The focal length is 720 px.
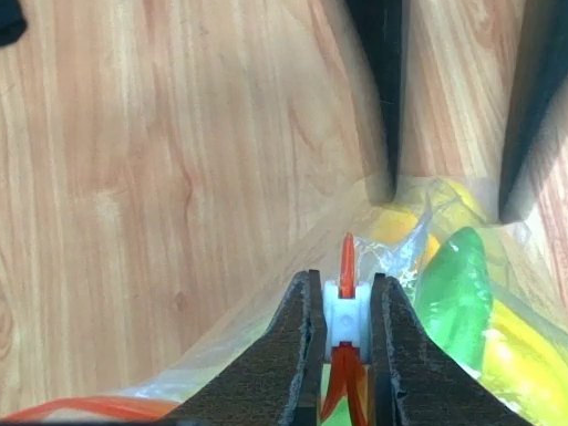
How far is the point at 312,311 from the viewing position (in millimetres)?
124

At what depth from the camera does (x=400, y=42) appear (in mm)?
126

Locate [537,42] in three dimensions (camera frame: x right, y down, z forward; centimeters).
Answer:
(4.5, -3.0, 12.3)

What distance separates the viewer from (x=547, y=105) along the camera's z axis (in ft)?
0.428

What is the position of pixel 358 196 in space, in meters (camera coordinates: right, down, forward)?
(0.040, -0.009, 0.377)

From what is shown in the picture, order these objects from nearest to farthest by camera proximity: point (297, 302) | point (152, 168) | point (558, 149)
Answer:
1. point (297, 302)
2. point (558, 149)
3. point (152, 168)

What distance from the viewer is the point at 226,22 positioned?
40.8 cm

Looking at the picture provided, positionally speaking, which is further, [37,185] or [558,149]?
[37,185]

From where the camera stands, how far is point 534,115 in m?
0.133

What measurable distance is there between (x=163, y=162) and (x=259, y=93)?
6.4 centimetres

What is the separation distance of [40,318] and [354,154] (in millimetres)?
187

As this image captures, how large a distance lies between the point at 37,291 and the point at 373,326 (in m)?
0.308

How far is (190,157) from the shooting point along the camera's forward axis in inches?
15.58

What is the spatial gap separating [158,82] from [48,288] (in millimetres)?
126

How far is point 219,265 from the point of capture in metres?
0.382

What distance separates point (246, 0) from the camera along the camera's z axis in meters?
0.409

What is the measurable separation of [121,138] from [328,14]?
0.437ft

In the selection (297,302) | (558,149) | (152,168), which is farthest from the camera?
(152,168)

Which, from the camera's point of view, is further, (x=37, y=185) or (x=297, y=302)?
(x=37, y=185)

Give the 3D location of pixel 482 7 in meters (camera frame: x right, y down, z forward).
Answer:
(0.110, -0.114, 0.387)

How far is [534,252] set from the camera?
357 millimetres

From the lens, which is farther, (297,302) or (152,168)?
(152,168)

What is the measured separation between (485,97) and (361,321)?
0.274m
